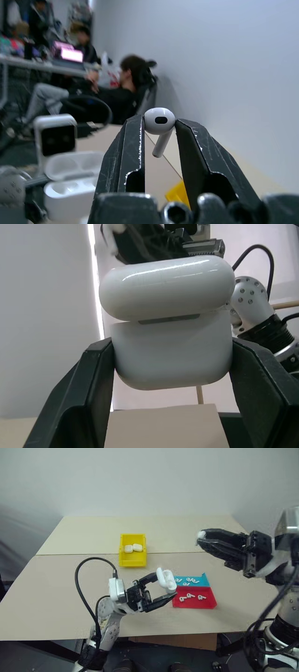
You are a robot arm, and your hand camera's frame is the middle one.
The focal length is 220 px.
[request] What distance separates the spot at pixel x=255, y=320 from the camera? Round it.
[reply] 28 cm
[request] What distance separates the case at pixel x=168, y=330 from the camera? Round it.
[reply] 9 cm
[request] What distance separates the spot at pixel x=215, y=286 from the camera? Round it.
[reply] 8 cm
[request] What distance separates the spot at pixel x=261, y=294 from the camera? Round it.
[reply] 27 cm
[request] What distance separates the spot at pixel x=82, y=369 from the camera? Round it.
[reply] 7 cm
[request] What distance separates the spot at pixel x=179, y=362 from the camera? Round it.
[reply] 9 cm
